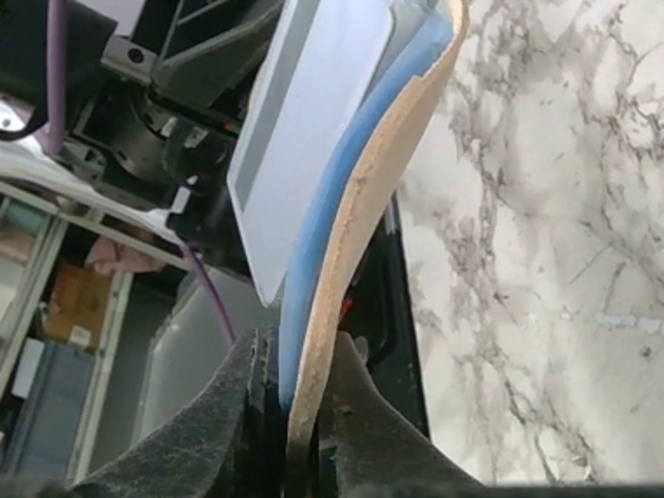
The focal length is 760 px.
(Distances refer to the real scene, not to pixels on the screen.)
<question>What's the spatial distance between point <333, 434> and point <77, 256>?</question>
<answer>~2.856 m</answer>
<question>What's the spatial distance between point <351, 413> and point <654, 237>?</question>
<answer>~0.293 m</answer>
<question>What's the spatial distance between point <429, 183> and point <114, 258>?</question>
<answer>~2.456 m</answer>
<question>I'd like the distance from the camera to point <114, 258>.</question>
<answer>~2.852 m</answer>
